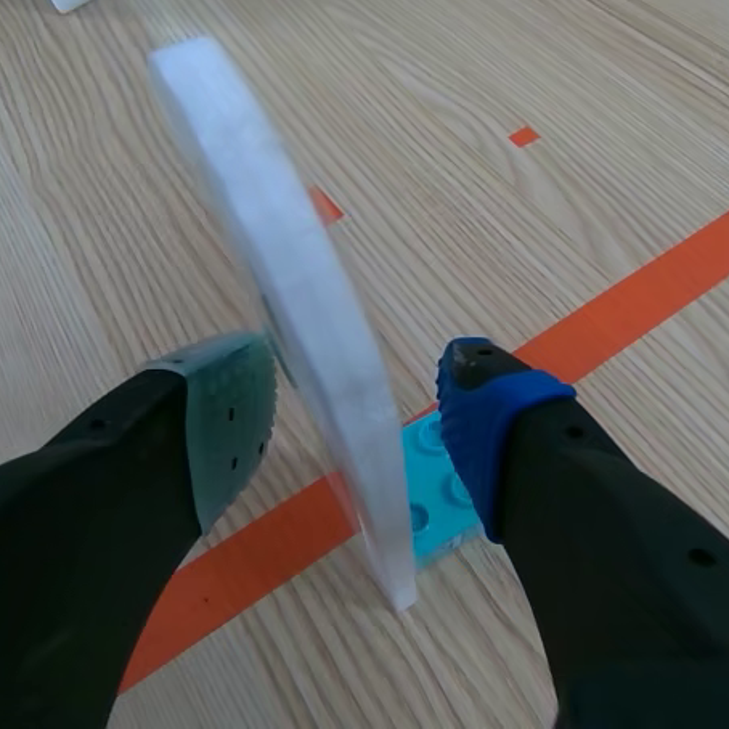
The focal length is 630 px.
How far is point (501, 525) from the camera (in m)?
0.104
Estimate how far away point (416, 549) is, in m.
0.171
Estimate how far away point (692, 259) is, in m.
0.215
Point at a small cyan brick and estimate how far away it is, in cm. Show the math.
Location: (435, 513)
Endpoints: (404, 427), (450, 550)
Size in pixels = √((450 - 404)² + (550 - 427)²) = 131 px
Physical size ≈ 3.7 cm
Distance = focal length × physical size / size in pixels = 630 × 3.7 / 131 = 17.8 cm
